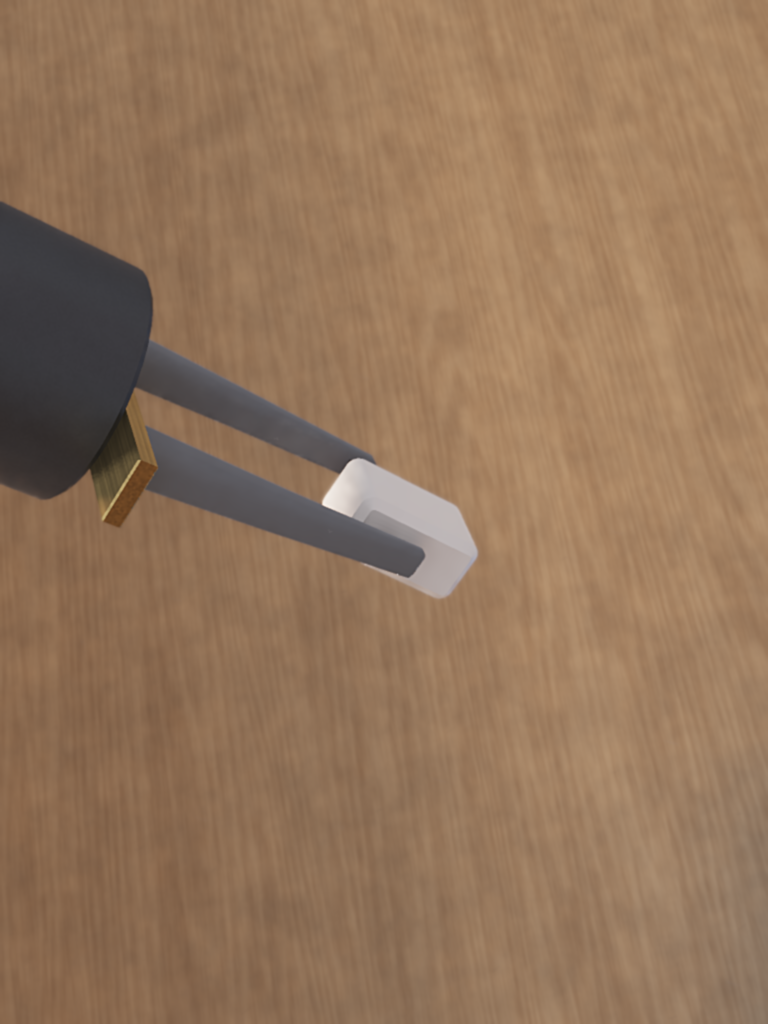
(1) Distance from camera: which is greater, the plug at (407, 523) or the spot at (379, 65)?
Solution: spot at (379, 65)
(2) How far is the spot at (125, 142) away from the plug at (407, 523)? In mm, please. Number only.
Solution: 1786
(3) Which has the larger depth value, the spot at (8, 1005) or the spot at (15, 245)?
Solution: spot at (8, 1005)
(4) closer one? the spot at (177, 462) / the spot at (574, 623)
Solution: spot at (177, 462)
